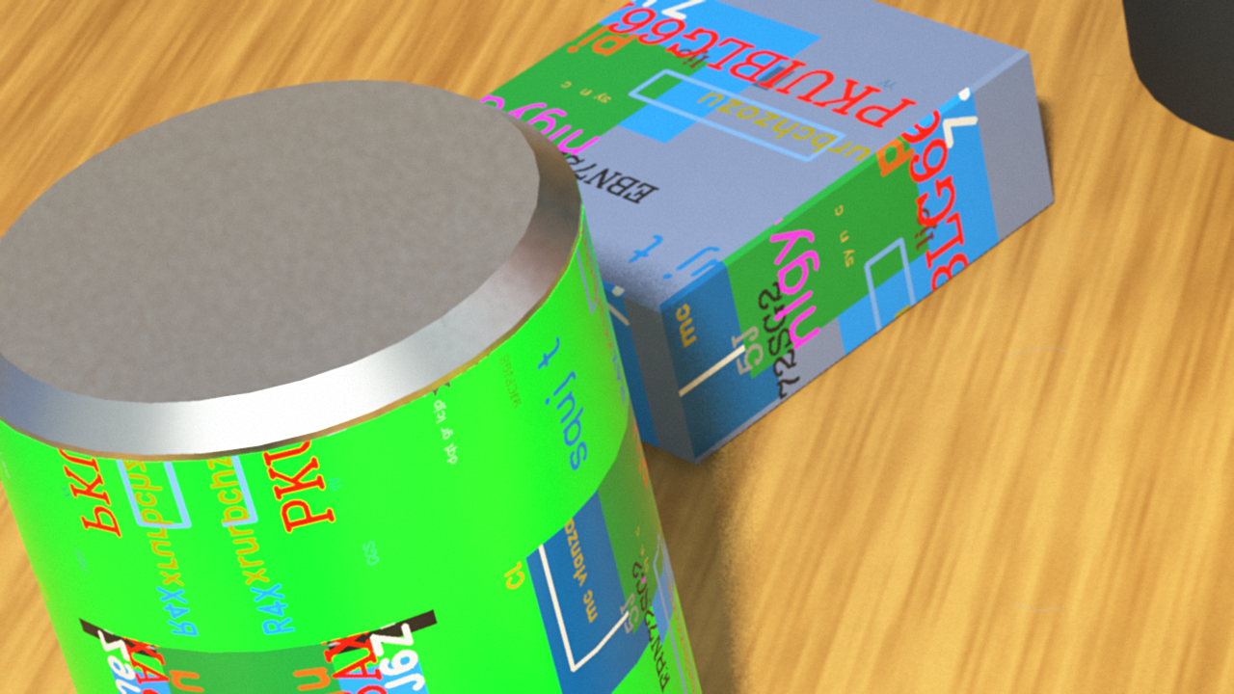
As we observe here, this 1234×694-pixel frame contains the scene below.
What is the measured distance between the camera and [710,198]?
599 mm

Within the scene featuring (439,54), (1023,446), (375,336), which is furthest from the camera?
(439,54)

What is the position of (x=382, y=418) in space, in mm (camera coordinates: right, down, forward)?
(-25, 8, 431)

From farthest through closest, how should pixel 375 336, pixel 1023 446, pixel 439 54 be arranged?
pixel 439 54 > pixel 1023 446 > pixel 375 336

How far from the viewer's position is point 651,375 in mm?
588

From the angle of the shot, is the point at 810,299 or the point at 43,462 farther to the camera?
the point at 810,299

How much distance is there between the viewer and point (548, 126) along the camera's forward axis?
0.625 metres

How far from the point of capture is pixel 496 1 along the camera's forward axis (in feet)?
2.377

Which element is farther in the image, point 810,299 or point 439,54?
point 439,54

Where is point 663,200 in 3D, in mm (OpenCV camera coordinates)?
(7, -22, 601)

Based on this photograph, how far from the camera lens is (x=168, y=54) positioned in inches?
28.86

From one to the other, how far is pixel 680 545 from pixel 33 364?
156 mm

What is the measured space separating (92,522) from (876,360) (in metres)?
0.192

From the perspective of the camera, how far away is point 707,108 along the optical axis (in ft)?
2.035

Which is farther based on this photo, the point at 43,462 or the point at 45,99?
the point at 45,99

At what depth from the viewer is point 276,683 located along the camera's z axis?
0.448 meters

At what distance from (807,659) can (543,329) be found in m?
0.122

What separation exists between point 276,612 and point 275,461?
0.021m

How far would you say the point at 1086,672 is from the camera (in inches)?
21.12

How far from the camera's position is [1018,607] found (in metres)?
0.551

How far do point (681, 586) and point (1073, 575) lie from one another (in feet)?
0.186

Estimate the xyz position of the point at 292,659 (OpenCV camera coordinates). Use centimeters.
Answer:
(-3.6, 3.5, 44.6)
